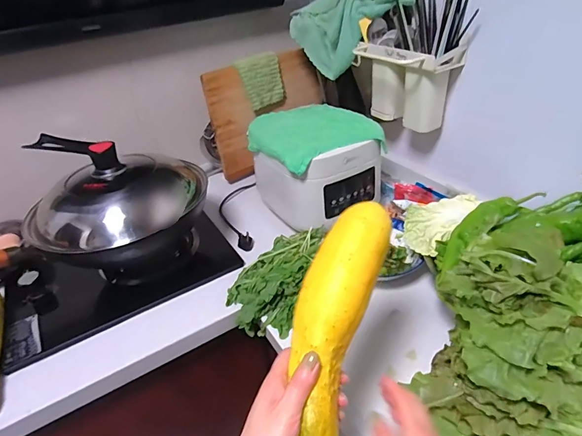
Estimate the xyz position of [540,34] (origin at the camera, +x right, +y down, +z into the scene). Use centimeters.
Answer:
(51.2, -37.7, 78.5)

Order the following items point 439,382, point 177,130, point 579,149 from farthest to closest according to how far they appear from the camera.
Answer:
point 177,130
point 579,149
point 439,382

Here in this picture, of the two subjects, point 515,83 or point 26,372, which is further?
point 515,83

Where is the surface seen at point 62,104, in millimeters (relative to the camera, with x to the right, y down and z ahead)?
(-505, -252, 846)

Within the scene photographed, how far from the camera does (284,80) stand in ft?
3.298

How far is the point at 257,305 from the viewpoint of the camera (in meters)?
0.641

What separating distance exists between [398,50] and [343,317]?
23.21 inches

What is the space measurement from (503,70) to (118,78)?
858mm

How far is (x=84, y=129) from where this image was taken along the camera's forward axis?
926 mm

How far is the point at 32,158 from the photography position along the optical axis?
89.0cm

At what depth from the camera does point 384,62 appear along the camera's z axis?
792 mm

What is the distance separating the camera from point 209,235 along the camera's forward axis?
89.9cm

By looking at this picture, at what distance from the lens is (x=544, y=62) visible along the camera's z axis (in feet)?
2.597

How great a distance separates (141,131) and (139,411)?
2.216 ft

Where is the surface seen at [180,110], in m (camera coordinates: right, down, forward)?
(-0.301, -0.294, 1.043)

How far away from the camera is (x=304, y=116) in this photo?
861mm

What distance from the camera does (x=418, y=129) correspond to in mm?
778

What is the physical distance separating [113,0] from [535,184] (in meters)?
1.137

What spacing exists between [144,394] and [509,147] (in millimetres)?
900

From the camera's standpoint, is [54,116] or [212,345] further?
[54,116]

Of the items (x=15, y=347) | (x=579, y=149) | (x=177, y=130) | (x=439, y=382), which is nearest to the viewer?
(x=439, y=382)

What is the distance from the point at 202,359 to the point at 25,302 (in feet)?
1.153
